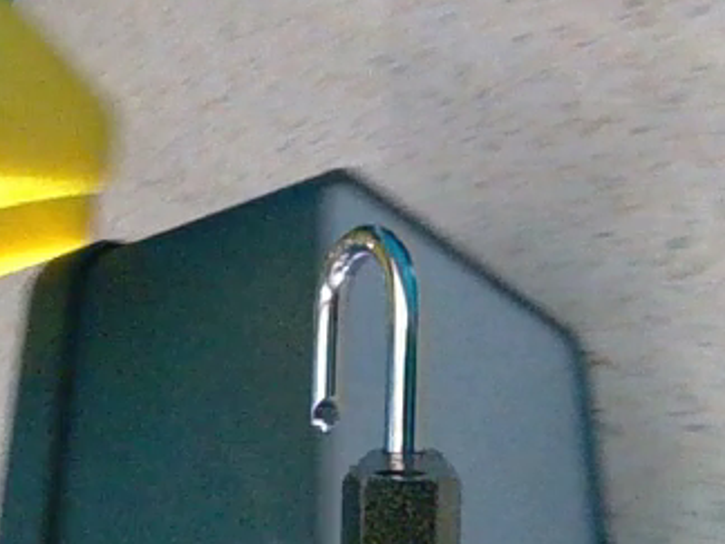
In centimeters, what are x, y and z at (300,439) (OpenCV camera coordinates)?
(-0.9, 2.5, 13.3)

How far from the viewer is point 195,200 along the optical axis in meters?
0.375

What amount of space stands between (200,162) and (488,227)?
6.08 inches

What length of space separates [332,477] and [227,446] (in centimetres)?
2.1

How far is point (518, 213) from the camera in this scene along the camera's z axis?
0.899 feet

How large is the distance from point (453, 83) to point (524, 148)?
4.3 centimetres

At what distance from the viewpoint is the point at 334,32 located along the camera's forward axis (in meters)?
0.355

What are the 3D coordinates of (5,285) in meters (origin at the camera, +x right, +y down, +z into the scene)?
(-0.180, 0.007, 0.446)

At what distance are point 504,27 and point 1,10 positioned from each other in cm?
20.4

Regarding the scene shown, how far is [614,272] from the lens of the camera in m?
0.247

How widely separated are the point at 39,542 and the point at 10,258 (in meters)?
0.069

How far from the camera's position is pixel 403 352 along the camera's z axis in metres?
0.089

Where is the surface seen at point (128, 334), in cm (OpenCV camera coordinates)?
(-4.4, 1.2, 16.5)

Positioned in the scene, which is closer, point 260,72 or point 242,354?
point 242,354

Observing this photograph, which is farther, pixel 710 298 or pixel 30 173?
pixel 710 298

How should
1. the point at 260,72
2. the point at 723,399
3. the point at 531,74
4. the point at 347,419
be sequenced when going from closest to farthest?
the point at 347,419
the point at 723,399
the point at 531,74
the point at 260,72

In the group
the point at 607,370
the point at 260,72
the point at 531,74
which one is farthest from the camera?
the point at 260,72

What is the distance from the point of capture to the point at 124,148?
16.58 inches

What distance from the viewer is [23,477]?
164 millimetres

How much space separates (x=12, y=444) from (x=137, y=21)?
328 millimetres

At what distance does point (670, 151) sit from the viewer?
249 millimetres

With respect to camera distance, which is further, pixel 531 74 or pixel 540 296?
pixel 531 74

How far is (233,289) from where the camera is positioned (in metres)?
0.153
